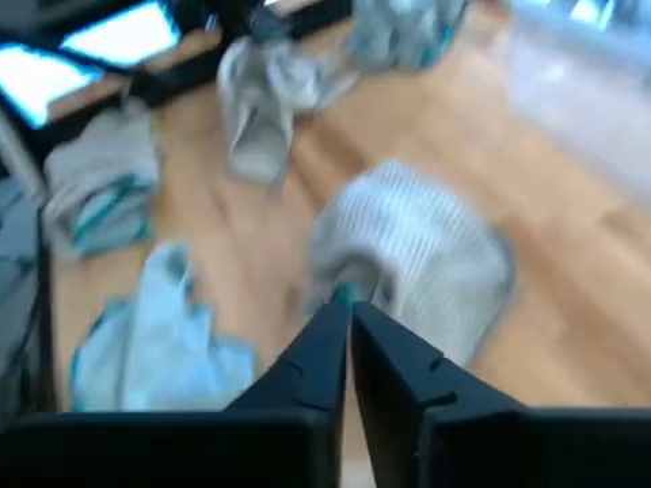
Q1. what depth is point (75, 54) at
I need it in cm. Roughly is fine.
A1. 60 centimetres

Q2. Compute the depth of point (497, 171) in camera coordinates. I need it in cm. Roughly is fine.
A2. 48 centimetres

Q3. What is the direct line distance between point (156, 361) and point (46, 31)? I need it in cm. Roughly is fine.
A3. 83 centimetres

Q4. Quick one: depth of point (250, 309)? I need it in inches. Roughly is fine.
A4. 17 inches

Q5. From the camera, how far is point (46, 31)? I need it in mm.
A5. 873 millimetres

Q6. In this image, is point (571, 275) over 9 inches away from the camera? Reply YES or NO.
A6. YES

